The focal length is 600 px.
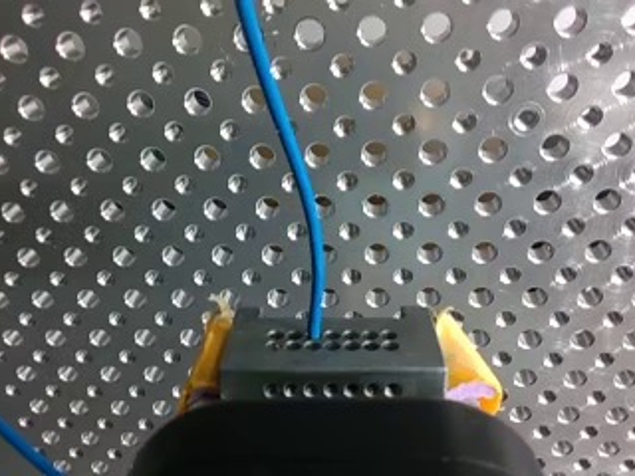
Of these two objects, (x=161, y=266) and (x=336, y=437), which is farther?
(x=161, y=266)

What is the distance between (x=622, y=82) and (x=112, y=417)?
253mm

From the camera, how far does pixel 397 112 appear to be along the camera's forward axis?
0.664 feet

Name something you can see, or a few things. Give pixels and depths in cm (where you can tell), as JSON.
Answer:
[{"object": "black connector", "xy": [332, 361], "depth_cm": 10.8}, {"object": "blue cable", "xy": [292, 161]}]

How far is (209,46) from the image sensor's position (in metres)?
0.198

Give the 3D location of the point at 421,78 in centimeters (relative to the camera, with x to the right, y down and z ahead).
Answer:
(3.4, -5.2, 19.7)

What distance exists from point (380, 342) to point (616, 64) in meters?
0.135

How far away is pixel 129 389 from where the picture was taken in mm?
273

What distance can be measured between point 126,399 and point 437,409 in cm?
22.5

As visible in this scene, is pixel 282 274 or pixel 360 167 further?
pixel 282 274

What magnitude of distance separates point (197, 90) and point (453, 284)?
0.119m

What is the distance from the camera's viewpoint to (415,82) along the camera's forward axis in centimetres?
19.7

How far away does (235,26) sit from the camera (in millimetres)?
194

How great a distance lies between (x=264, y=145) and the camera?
0.213 meters

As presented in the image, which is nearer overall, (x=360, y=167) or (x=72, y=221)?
(x=360, y=167)

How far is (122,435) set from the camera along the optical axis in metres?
0.287

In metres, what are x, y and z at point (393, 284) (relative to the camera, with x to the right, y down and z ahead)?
(0.030, 0.018, 0.234)

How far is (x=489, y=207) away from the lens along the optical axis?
218mm
